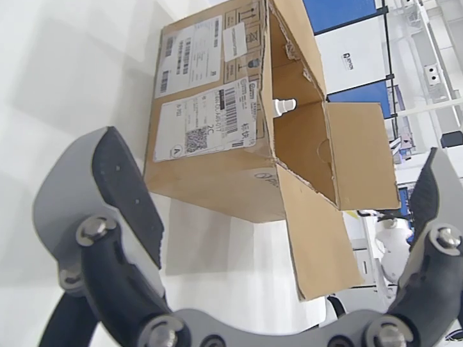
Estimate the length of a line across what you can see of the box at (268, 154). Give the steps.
Physical size ≈ 43.5 cm
Edge pixels: (181, 19), (353, 284)
Size in pixels = √((353 - 181)² + (284 - 19)²) = 316 px
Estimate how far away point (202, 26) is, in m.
0.401
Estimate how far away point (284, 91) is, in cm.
59.4
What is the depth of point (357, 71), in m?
3.985
